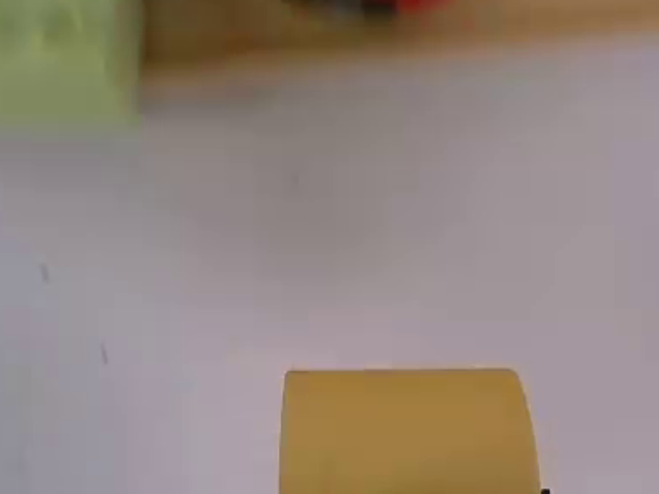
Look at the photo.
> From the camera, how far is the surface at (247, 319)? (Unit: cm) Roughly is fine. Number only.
19
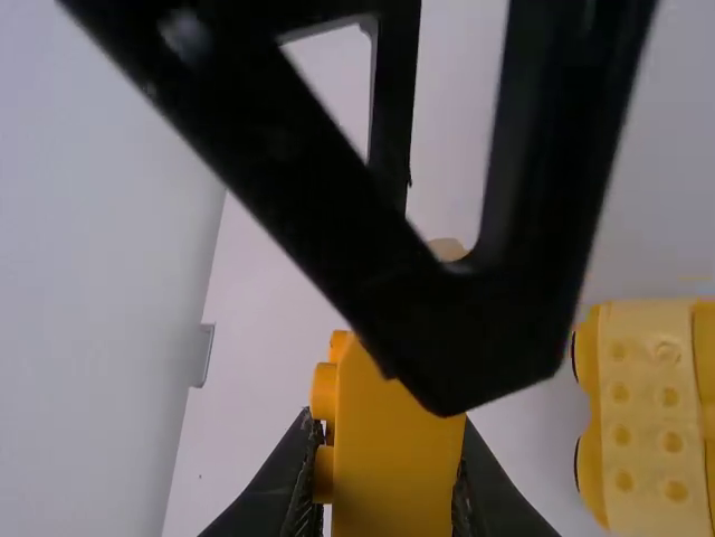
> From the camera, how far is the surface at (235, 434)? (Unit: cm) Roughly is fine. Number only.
39
